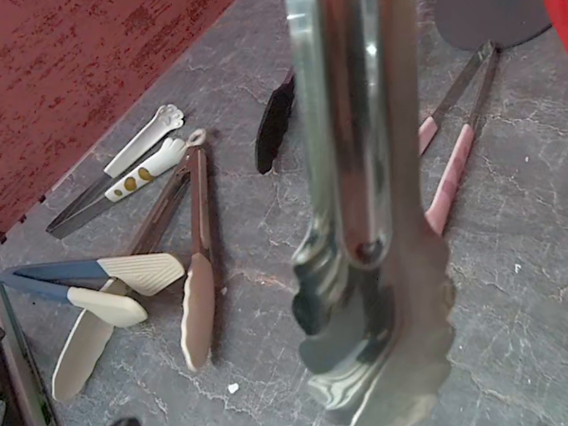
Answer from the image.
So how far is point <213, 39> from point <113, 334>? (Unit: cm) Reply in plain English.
Around 35.6 cm.
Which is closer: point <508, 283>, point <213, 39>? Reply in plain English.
Point <508, 283> is the nearer one.
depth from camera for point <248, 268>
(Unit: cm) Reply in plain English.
Somewhere near 49.2 cm.
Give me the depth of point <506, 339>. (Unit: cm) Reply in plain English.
Around 33.1 cm.
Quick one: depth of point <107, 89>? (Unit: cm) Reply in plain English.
I'd estimate 81.4 cm.
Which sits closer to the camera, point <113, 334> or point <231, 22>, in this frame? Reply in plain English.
That's point <113, 334>.
